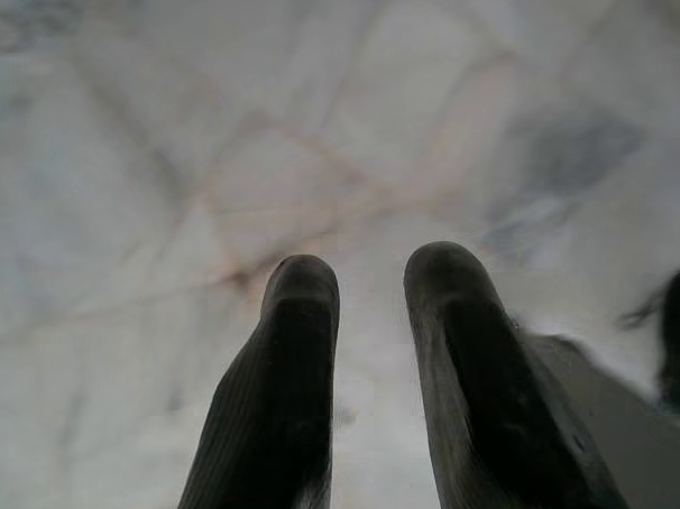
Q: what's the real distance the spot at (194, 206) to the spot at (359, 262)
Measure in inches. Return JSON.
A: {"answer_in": 11.0}
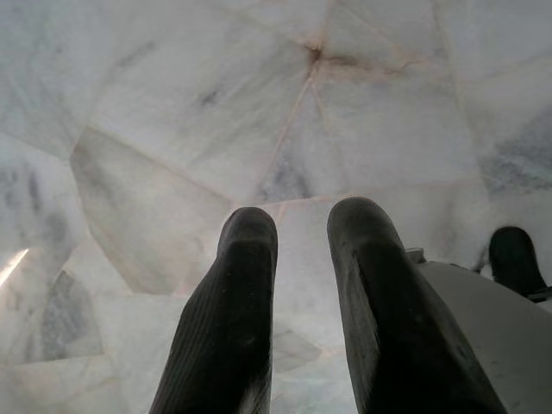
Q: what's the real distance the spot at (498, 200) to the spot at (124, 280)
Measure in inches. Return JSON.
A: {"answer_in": 29.1}
